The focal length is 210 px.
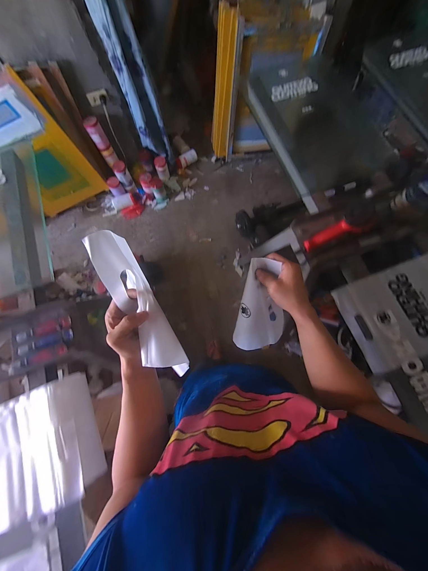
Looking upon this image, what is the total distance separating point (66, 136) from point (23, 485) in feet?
5.518

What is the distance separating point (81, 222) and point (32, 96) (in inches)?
30.45

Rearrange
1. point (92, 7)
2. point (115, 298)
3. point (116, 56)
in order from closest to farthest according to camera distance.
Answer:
point (115, 298) → point (92, 7) → point (116, 56)

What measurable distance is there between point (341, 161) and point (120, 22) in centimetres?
151.4

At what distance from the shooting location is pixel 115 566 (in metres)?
0.169

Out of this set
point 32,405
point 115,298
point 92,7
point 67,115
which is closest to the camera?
point 115,298

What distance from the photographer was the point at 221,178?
5.762ft

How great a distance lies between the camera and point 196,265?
1569 millimetres

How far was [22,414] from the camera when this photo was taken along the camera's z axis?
21.35 inches

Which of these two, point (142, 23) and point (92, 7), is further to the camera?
point (142, 23)

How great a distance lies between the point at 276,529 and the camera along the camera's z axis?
159mm

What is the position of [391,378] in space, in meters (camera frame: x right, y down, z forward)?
(0.472, 0.246, 0.561)

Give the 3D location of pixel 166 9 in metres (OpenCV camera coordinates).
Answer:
(-0.362, -2.112, 1.618)

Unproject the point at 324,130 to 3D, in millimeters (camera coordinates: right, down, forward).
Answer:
(807, -1131, 1540)

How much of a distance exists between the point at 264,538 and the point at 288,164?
2.970ft

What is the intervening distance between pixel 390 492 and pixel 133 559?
0.217m

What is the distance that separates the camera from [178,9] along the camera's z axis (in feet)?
5.192

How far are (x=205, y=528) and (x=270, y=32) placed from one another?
182.4 cm

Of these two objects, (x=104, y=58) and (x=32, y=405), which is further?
(x=104, y=58)

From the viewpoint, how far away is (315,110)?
1.481m

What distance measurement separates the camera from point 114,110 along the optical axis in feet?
4.524

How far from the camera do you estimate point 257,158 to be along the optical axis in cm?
173.4

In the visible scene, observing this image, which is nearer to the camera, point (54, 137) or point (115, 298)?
point (115, 298)
